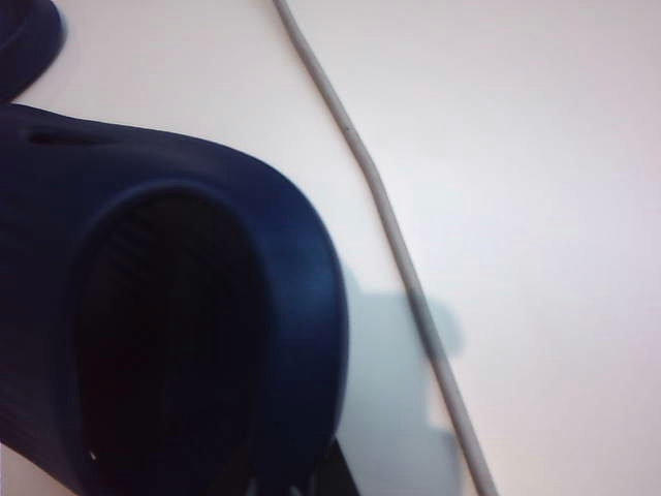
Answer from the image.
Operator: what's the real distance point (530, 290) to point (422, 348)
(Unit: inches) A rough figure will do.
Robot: 2 inches
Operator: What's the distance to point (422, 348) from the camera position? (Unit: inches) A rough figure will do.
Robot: 8 inches
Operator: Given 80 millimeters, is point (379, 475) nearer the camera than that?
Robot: no
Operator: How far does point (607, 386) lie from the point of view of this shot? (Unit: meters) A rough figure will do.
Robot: 0.19 meters
